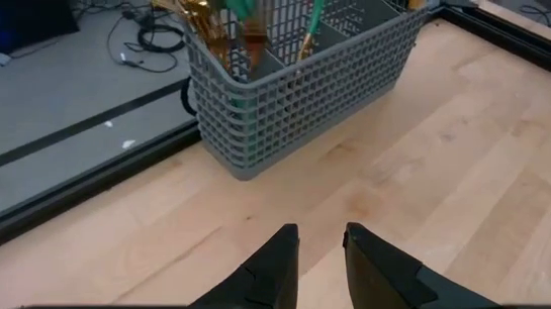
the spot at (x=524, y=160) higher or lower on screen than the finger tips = higher
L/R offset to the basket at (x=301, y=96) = 0.3 cm to the left
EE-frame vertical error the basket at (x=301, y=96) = 2.7 cm up
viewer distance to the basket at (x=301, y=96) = 33.0 cm
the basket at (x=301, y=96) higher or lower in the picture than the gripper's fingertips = higher
